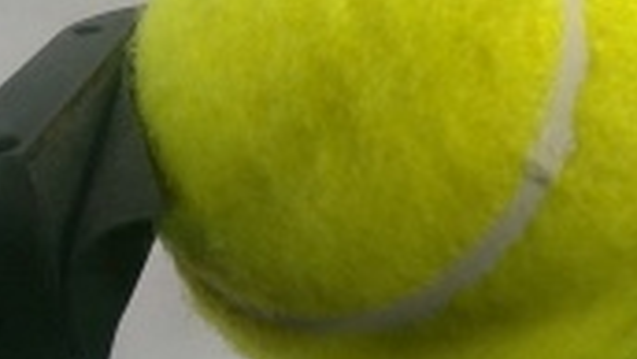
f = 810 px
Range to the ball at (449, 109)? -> 7.5 centimetres.
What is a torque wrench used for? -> It's used to tighten bolts or nuts to a set torque.
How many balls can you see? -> I can see one ball.
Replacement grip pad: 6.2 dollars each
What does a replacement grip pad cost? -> A replacement grip pad costs 6.2 dollars.
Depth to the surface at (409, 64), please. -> 7.5 centimetres.
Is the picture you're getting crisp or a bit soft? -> It's a bit soft, with the fine details looking slightly blurred.
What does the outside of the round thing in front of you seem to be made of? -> It seems to be covered in fuzzy felt.
